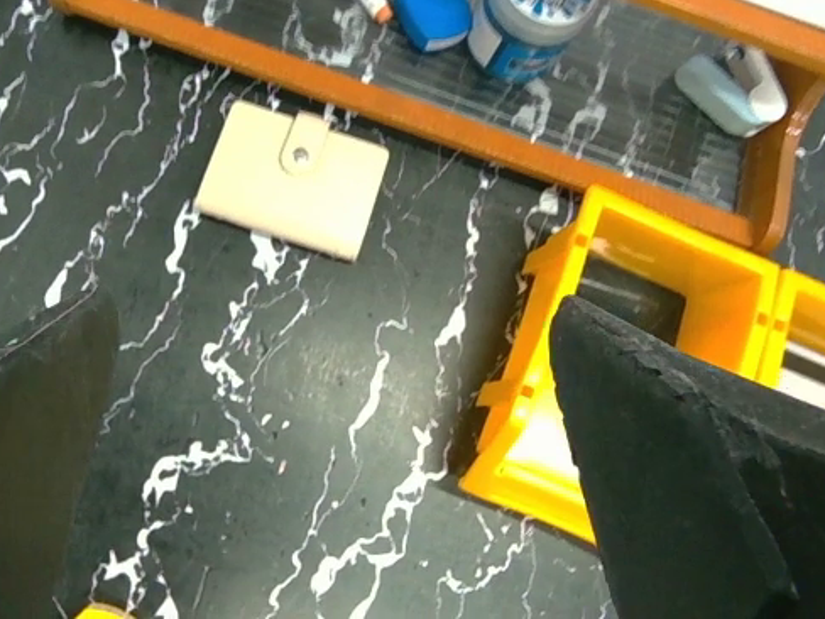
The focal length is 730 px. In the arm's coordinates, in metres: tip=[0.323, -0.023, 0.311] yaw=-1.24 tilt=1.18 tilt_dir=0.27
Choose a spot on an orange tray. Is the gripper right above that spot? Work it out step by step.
Orange tray: at (524, 391)
Where the gripper would land: (267, 398)
Gap right in the picture ≈ 0.128 m
Gap up in the picture ≈ -0.001 m
Picture right, in the arm's axes = (cos(yaw), sin(yaw)) = (cos(-1.24), sin(-1.24)) = (0.325, -0.946)
Picture up, in the arm's axes = (-sin(yaw), cos(yaw)) = (0.946, 0.325)
Move = gap right * picture right + gap up * picture up = 0.128 * (0.325, -0.946) + (-0.001) * (0.946, 0.325) = (0.041, -0.121) m
Goal = tip + move = (0.323, -0.023) + (0.041, -0.121) = (0.364, -0.144) m
Length of the move = sqrt(0.041^2 + (-0.121)^2) = 0.128 m
Lined up (within 0.02 m)? 0.128 >= 0.02, so no
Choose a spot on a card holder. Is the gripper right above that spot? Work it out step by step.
Card holder: at (293, 181)
Where the gripper would land: (267, 398)
Gap right in the picture ≈ 0.012 m
Gap up in the picture ≈ 0.129 m
Picture right, in the arm's axes = (cos(yaw), sin(yaw)) = (cos(-1.24), sin(-1.24)) = (0.325, -0.946)
Picture up, in the arm's axes = (-sin(yaw), cos(yaw)) = (0.946, 0.325)
Move = gap right * picture right + gap up * picture up = 0.012 * (0.325, -0.946) + 0.129 * (0.946, 0.325) = (0.126, 0.031) m
Goal = tip + move = (0.323, -0.023) + (0.126, 0.031) = (0.449, 0.008) m
Length of the move = sqrt(0.126^2 + 0.031^2) = 0.130 m
Lined up (within 0.02 m)? 0.130 >= 0.02, so no
